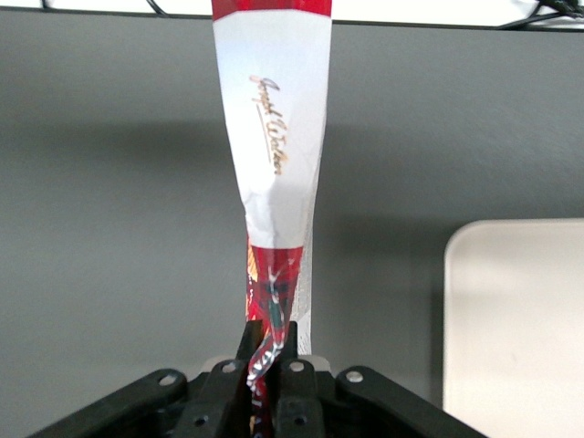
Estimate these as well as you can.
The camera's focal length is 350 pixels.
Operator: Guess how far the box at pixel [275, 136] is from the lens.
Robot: 10.6 centimetres
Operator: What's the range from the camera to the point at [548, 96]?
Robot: 30.7 centimetres
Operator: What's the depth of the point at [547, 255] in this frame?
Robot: 31.4 centimetres
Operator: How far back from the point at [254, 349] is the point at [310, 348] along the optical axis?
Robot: 18.5 centimetres
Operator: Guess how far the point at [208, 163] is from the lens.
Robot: 31.8 centimetres
